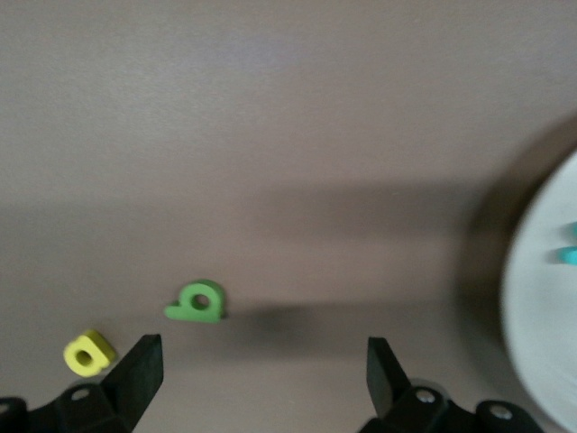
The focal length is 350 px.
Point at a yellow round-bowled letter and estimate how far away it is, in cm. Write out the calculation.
Position in the image: (89, 353)
Edge pixels: (72, 371), (105, 338)
Apparent span = √((105 - 72)² + (371 - 338)²) = 47 px
Real span ≈ 2.7 cm
Distance = focal length · real span / apparent span = 350 · 2.7 / 47 = 20.1 cm
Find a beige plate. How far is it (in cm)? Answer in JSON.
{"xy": [541, 343], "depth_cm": 18.8}
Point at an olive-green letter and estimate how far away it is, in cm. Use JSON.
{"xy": [199, 302], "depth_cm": 20.7}
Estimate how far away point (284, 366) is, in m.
0.213
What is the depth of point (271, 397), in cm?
21.8
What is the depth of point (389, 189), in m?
0.188
